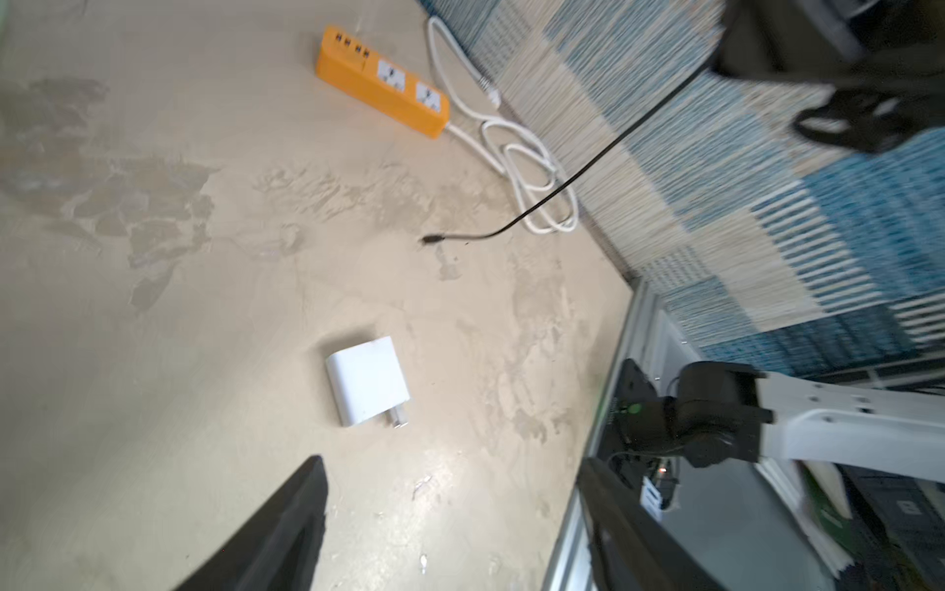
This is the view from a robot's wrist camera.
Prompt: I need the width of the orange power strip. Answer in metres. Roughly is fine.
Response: The physical width of the orange power strip comes out to 0.06 meters.

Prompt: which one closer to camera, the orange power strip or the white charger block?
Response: Between the white charger block and the orange power strip, the nearer to the camera turns out to be the white charger block.

